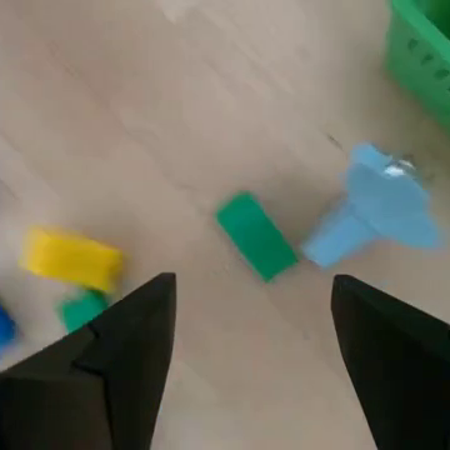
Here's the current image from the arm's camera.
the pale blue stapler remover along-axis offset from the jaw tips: 34 mm
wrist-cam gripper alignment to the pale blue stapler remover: Right: 43 mm; up: 14 mm
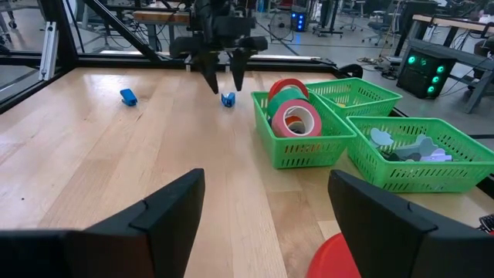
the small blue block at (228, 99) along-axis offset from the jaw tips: 398 mm
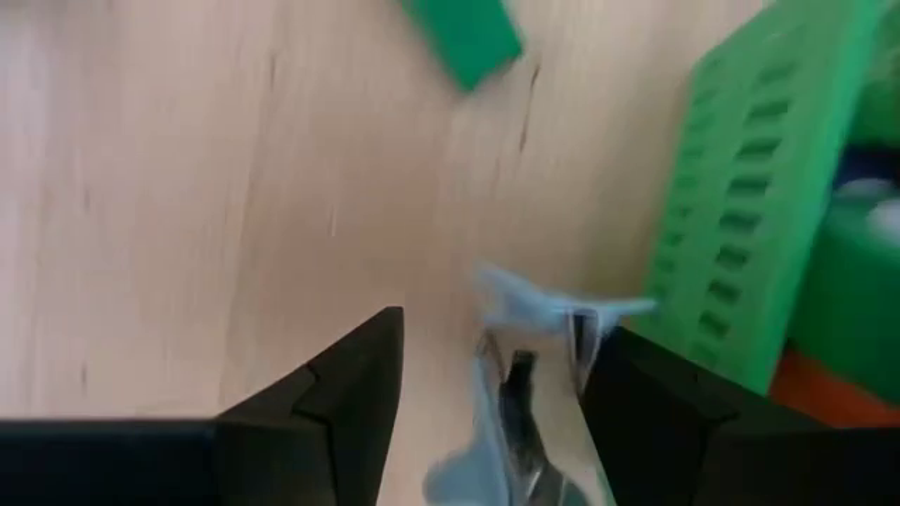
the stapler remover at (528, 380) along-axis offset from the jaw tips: 13 mm
